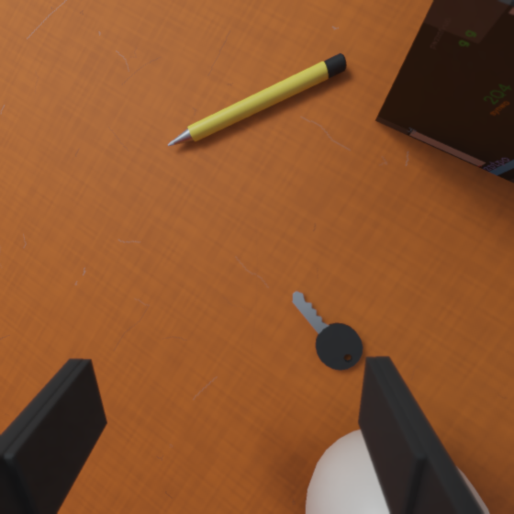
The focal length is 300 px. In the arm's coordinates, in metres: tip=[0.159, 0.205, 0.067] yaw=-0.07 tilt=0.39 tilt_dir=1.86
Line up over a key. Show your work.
Key: pixel (331, 338)
Spot straight below the gripper: (265, 331)
Gap right in the picture ≈ 0.033 m
Gap up in the picture ≈ -0.002 m
Picture right, in the arm's axes = (cos(yaw), sin(yaw)) = (cos(-0.07), sin(-0.07)) = (0.998, -0.070)
Picture up, in the arm's axes = (-sin(yaw), cos(yaw)) = (0.070, 0.998)
Move = gap right × picture right + gap up × picture up = 0.033 × (0.998, -0.070) + (-0.002) × (0.070, 0.998) = (0.033, -0.004) m
Goal = tip + move = (0.159, 0.205) + (0.033, -0.004) = (0.192, 0.201) m
Distance to move = √(0.033² + (-0.004)²) = 0.033 m
Lined up to begin with (within 0.02 m)? 0.033 ≥ 0.02, so no
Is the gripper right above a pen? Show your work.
Pen: pixel (263, 99)
Spot straight below the gripper: (265, 331)
Gap right in the picture ≈ 0.002 m
Gap up in the picture ≈ 0.117 m
Picture right, in the arm's axes = (cos(yaw), sin(yaw)) = (cos(-0.07), sin(-0.07)) = (0.998, -0.070)
Picture up, in the arm's axes = (-sin(yaw), cos(yaw)) = (0.070, 0.998)
Move = gap right × picture right + gap up × picture up = 0.002 × (0.998, -0.070) + 0.117 × (0.070, 0.998) = (0.010, 0.117) m
Goal = tip + move = (0.159, 0.205) + (0.010, 0.117) = (0.169, 0.322) m
Distance to move = √(0.010² + 0.117²) = 0.117 m
Lined up (within 0.02 m)? 0.117 ≥ 0.02, so no
